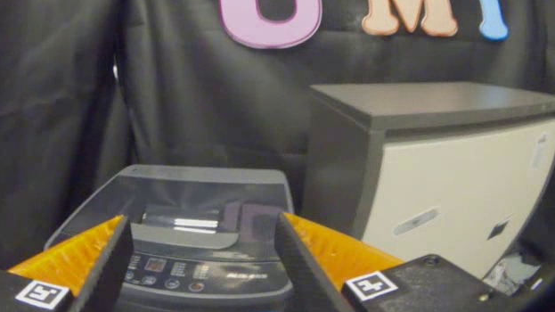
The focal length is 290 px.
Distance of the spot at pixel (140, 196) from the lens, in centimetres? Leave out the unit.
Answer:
52
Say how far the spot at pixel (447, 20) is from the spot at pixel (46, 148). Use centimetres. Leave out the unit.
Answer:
104
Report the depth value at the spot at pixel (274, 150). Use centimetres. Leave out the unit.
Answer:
78
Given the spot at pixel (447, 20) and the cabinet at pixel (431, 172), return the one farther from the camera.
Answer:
spot at pixel (447, 20)
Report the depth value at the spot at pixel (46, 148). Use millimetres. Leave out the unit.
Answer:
422
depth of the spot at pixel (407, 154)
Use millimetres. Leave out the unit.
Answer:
242
